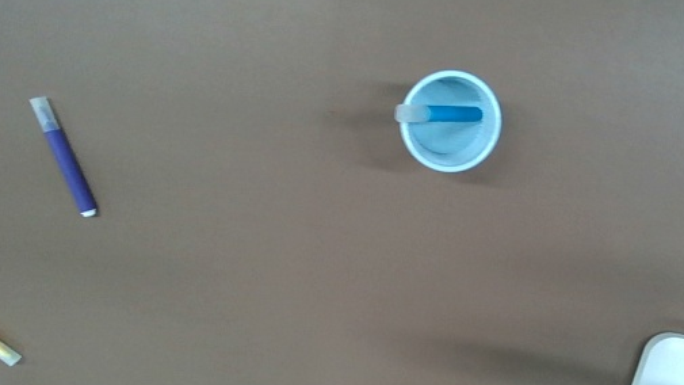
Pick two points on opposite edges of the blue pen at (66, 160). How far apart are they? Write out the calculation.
Physical size ≈ 13.4 cm
Opposite edges: (37, 97), (92, 215)
Apparent size = √((92 − 37)² + (215 − 97)²) = 130 px
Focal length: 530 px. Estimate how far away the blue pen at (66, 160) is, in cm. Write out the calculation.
Depth = focal length × physical size / apparent size = 530 × 13.4 / 130 = 54.6 cm
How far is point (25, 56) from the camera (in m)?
0.55
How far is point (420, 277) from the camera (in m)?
0.62
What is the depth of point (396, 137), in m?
0.57
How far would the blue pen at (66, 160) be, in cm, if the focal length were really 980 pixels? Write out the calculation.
Depth = focal length × physical size / apparent size = 980 × 13.4 / 130 = 101.0 cm
